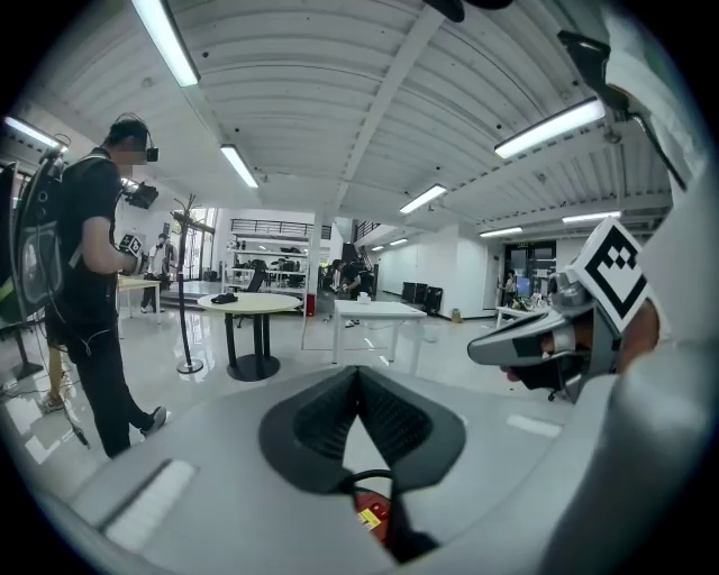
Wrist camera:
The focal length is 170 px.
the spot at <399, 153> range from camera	1.988m.
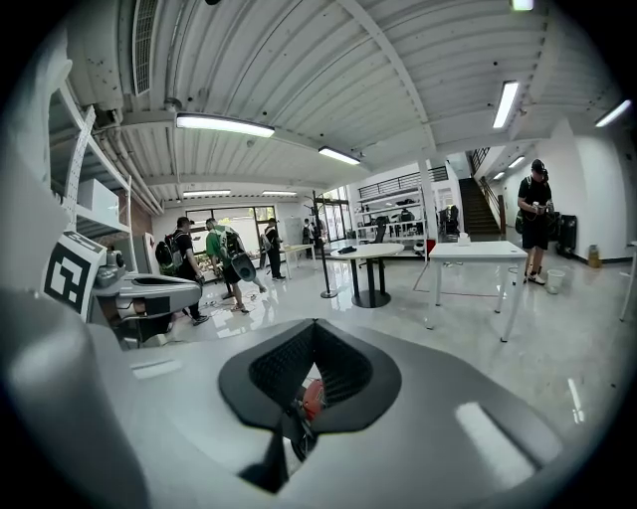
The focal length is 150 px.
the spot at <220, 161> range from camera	2.511m.
